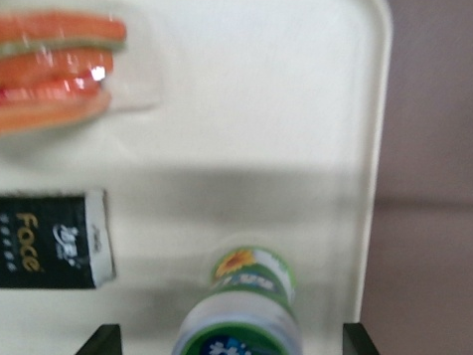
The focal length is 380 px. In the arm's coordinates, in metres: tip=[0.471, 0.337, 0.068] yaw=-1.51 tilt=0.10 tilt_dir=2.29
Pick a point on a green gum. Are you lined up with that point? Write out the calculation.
Green gum: pixel (243, 348)
Going straight down, the gripper lands at: (235, 328)
Gap right in the picture ~ 0.004 m
Gap up in the picture ~ -0.004 m
Picture right, in the arm's axes = (cos(yaw), sin(yaw)) = (cos(-1.51), sin(-1.51)) = (0.061, -0.998)
Picture up, in the arm's axes = (-sin(yaw), cos(yaw)) = (0.998, 0.061)
Move = gap right * picture right + gap up * picture up = 0.004 * (0.061, -0.998) + (-0.004) * (0.998, 0.061) = (-0.004, -0.004) m
Target = tip + move = (0.471, 0.337) + (-0.004, -0.004) = (0.467, 0.333) m
Length of the move = sqrt((-0.004)**2 + (-0.004)**2) = 0.006 m
Lined up (within 0.02 m)? 0.006 < 0.02, so yes
